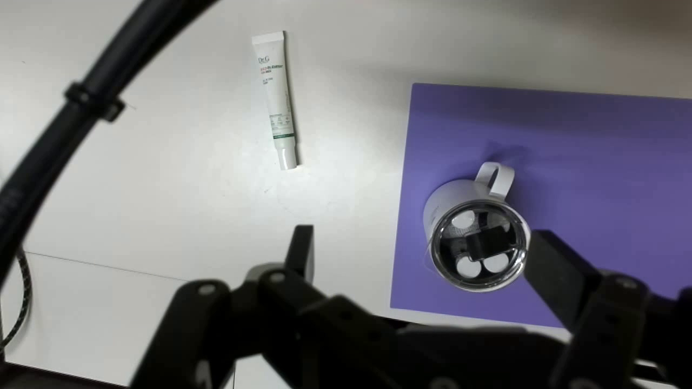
[request] Give a pixel on a white squeeze tube, and its distance along the optical axis in centimeters. If something is missing from the image, reply N/A.
[reply] (276, 100), 41.8 cm
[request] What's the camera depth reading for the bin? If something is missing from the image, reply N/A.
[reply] N/A
